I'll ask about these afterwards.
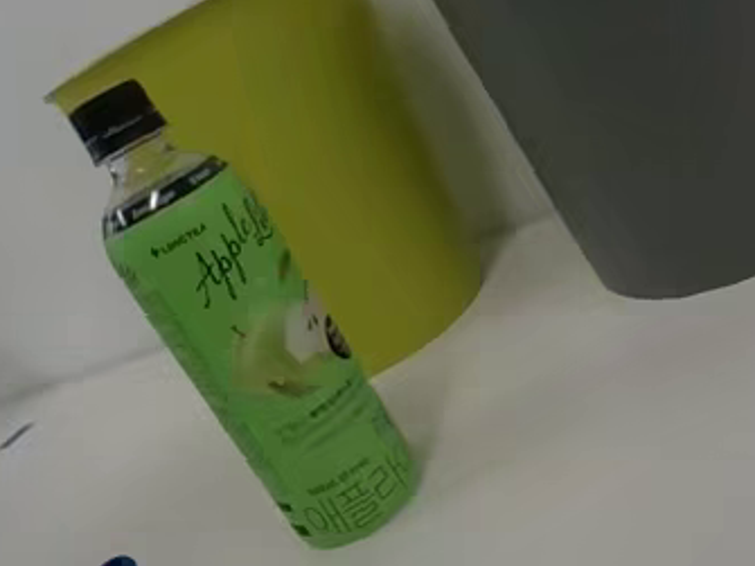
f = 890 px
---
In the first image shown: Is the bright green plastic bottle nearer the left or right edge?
left
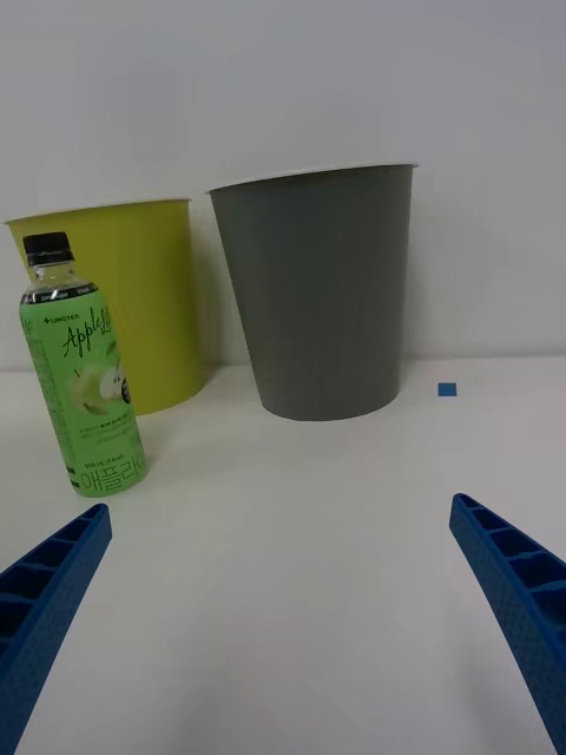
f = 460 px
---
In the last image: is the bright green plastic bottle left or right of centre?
left
